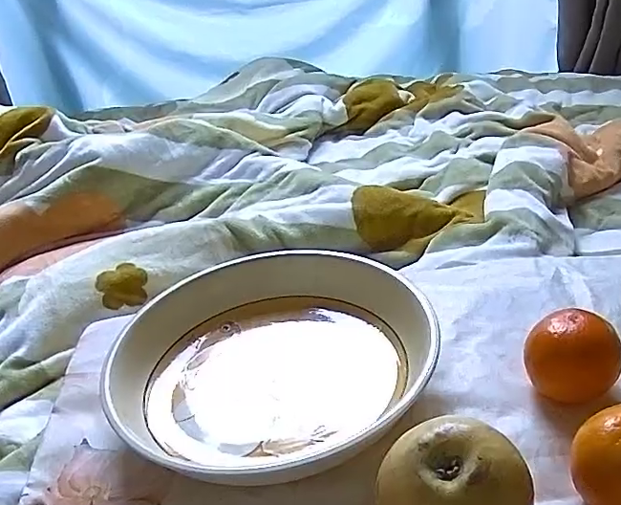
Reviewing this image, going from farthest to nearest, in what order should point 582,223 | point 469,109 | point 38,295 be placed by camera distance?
point 469,109 > point 582,223 > point 38,295

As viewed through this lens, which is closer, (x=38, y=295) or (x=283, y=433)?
(x=283, y=433)

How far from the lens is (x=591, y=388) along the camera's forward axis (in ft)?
1.155

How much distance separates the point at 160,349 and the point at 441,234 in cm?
43.3

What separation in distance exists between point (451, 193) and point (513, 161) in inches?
3.80

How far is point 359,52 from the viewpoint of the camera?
5.204 ft

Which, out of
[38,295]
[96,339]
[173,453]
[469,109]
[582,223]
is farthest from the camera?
[469,109]

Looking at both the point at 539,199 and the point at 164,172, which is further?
the point at 164,172

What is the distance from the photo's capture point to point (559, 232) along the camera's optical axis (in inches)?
31.46

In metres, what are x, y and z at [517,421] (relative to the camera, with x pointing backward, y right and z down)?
(-0.361, 0.110, 0.088)

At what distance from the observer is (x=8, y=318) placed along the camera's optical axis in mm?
822

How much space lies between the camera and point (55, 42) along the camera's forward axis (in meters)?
1.557

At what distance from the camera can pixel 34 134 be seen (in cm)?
105.1

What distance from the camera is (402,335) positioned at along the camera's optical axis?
1.363 feet

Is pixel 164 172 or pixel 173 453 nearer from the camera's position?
pixel 173 453

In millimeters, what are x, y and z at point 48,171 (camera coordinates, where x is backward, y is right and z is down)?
(-993, -381, -132)

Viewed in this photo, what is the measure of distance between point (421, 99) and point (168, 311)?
0.865m

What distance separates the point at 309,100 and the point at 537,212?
0.551 metres

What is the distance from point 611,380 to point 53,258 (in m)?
0.729

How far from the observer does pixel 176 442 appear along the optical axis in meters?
0.376

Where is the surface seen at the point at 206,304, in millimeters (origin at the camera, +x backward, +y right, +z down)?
(-465, -68, 33)

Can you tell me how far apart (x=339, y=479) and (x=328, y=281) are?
154mm

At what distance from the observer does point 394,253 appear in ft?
2.745
